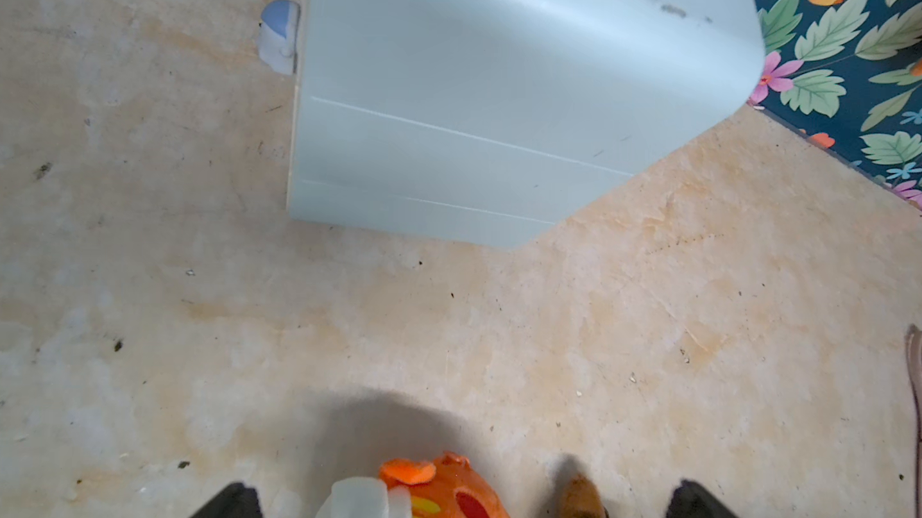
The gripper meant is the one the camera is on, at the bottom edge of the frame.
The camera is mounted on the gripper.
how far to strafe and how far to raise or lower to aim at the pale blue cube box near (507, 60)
0.4 inches to the right, 3.2 inches up

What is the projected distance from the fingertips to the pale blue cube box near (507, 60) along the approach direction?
about 2.5 inches

